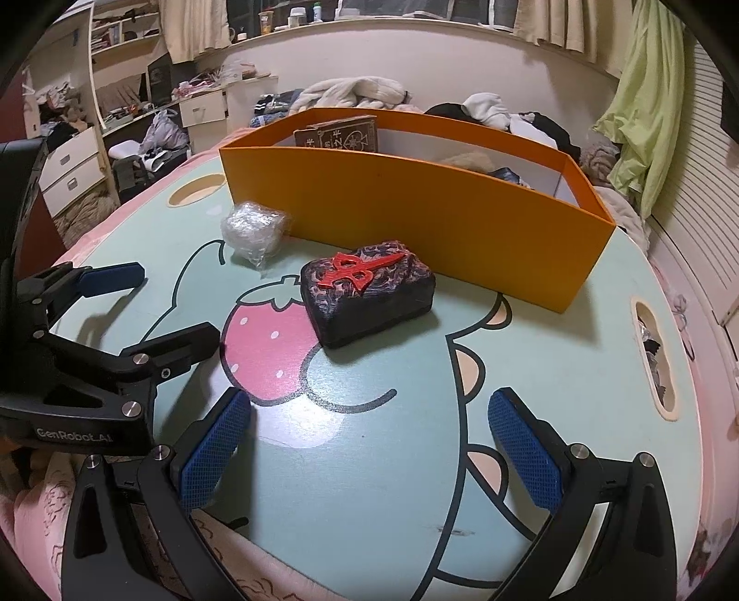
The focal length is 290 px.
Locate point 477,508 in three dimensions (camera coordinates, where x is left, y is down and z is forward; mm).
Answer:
(-43, 78, 85)

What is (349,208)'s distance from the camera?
15.4cm

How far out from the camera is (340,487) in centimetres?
9.3

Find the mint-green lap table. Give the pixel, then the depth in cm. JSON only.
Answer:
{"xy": [554, 370], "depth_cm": 12.5}

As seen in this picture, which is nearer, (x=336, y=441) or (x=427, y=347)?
(x=336, y=441)

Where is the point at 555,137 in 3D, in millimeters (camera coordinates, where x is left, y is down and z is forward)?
(-721, -655, 760)

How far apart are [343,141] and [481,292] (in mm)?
153

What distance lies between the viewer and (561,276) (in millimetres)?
128

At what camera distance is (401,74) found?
3.155 feet

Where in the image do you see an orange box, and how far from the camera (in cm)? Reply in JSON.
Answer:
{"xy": [415, 203], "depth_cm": 13.6}

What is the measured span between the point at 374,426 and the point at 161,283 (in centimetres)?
17.1

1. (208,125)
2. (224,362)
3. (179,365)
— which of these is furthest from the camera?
(208,125)

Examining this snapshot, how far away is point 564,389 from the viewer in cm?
11.8

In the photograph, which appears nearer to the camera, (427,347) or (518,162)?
(427,347)

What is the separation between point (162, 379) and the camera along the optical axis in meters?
0.092

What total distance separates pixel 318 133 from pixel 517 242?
0.516 feet

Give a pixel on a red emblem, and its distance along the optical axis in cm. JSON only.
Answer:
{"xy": [357, 270], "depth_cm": 12.5}

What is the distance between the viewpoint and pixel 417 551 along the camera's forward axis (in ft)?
0.247

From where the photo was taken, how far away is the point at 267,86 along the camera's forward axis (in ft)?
3.670

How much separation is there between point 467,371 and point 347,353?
0.057 metres
